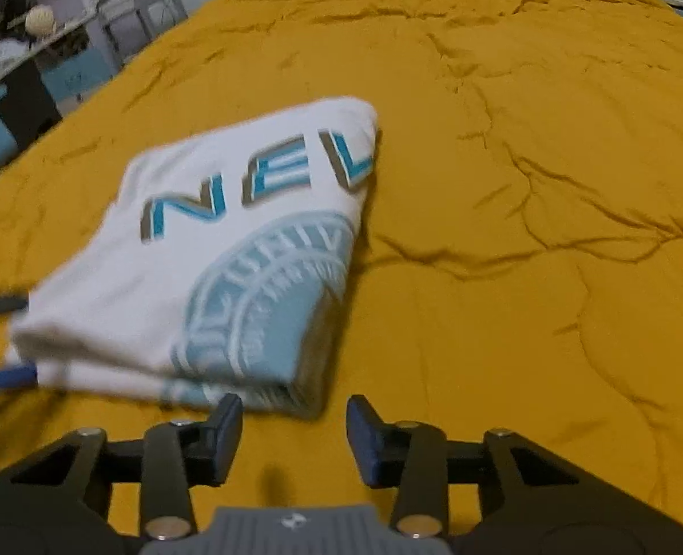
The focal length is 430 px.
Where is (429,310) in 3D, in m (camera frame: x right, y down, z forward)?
(0.051, 0.019, 0.246)

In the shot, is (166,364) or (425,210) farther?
(425,210)

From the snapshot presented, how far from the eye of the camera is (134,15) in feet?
4.870

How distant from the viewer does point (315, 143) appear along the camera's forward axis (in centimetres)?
33.4

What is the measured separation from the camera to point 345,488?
179 millimetres

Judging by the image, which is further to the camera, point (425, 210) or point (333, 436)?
point (425, 210)

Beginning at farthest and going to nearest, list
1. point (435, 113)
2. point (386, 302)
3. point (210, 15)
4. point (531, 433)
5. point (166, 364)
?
point (210, 15) > point (435, 113) > point (386, 302) > point (166, 364) > point (531, 433)

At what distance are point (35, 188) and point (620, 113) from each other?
0.803 metres

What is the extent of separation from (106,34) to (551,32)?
68.75 inches

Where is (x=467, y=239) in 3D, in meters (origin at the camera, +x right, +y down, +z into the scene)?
(0.085, -0.026, 0.281)

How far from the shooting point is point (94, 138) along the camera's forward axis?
637 mm

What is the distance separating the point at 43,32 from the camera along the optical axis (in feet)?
4.501

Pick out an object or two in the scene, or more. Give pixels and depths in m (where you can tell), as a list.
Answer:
- cluttered desk (2, 32): 1.716 m
- white T-shirt (215, 254)
- mustard-yellow bedspread (528, 203): 0.295 m

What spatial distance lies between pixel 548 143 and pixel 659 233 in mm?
138

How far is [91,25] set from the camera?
1.415m

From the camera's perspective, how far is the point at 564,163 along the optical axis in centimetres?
31.8

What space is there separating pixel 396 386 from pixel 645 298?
0.165m

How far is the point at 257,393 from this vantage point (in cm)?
20.6
